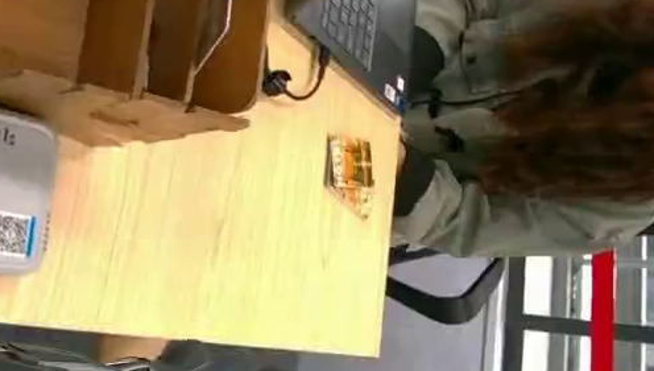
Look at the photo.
<question>Depth of the spot at (628, 108) from the viewer? Reply in plain English.</question>
<answer>From the lens, the spot at (628, 108) is about 782 millimetres away.</answer>
<question>Tell me the distance from the viewpoint to the box seen at (144, 23). Reply in plain English.</question>
<answer>The box seen at (144, 23) appears at a camera distance of 261 millimetres.</answer>
<question>Estimate the distance between the camera and the spot at (489, 69). Reply in plain English.</question>
<answer>The distance between the lens and the spot at (489, 69) is 881 millimetres.</answer>
<question>Find the depth of the spot at (458, 148). Reply in plain English.</question>
<answer>Along the camera's viewing axis, the spot at (458, 148) is 925 millimetres out.</answer>
<question>How far does the camera sit from the spot at (439, 164)? Reply in plain English.</question>
<answer>The distance from the camera to the spot at (439, 164) is 901 millimetres.</answer>
<question>At what distance from the camera does the spot at (505, 218) appear? Reply in plain English.</question>
<answer>Measured from the camera, the spot at (505, 218) is 932 millimetres away.</answer>
<question>Length of the straight line joining the spot at (489, 69) and the spot at (628, 108)? Reply in plain English.</question>
<answer>The distance from the spot at (489, 69) to the spot at (628, 108) is 193 millimetres.</answer>
<question>How far away does the spot at (164, 34) sit from the point where this was shot? Reply in plain English.</question>
<answer>The distance between the lens and the spot at (164, 34) is 293 millimetres.</answer>
